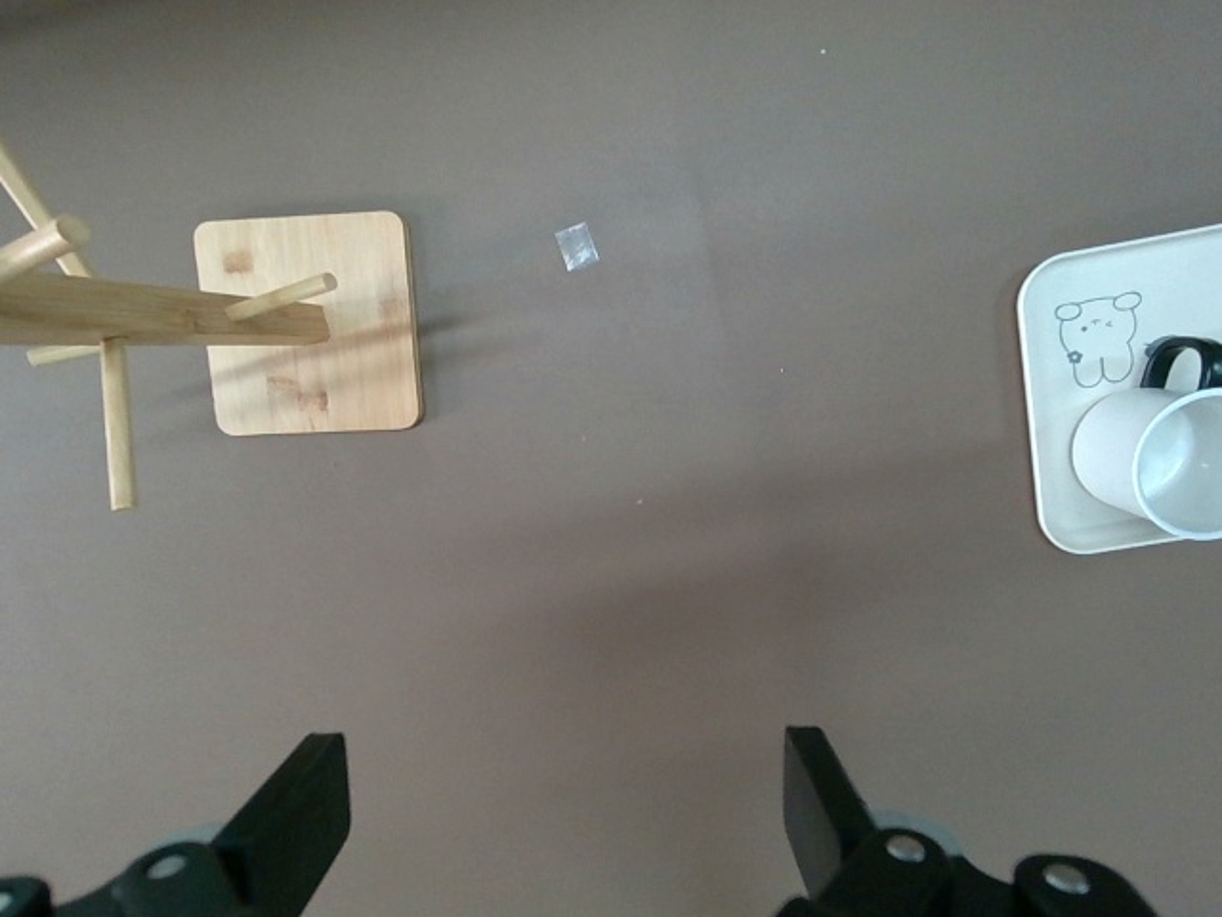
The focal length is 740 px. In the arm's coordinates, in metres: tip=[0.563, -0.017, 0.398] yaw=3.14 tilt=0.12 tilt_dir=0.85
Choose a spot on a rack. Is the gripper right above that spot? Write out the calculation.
Rack: at (308, 325)
Spot straight below the gripper: (644, 455)
Error right in the image ~ -0.236 m
Error up in the image ~ 0.103 m
Image right, in the arm's axes = (cos(yaw), sin(yaw)) = (cos(3.14), sin(3.14)) = (-1.000, 0.002)
Image up, in the arm's axes = (-sin(yaw), cos(yaw)) = (-0.002, -1.000)
Move = error right * image right + error up * image up = -0.236 * (-1.000, 0.002) + 0.103 * (-0.002, -1.000) = (0.236, -0.103) m
Target = tip + move = (0.563, -0.017) + (0.236, -0.103) = (0.799, -0.120) m
Distance to move = sqrt(0.236**2 + (-0.103)**2) = 0.257 m
Lined up (within 0.02 m)? 0.257 >= 0.02, so no
